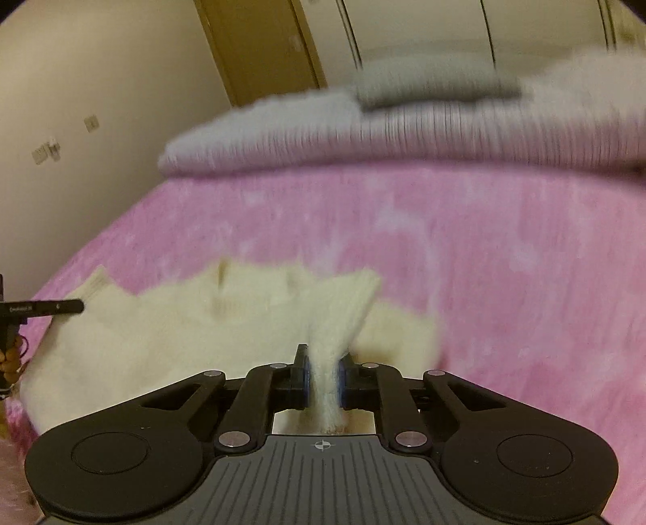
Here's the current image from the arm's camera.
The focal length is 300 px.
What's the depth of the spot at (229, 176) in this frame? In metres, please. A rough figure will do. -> 0.83
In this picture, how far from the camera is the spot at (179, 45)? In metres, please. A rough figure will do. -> 1.55
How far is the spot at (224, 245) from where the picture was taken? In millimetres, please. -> 510
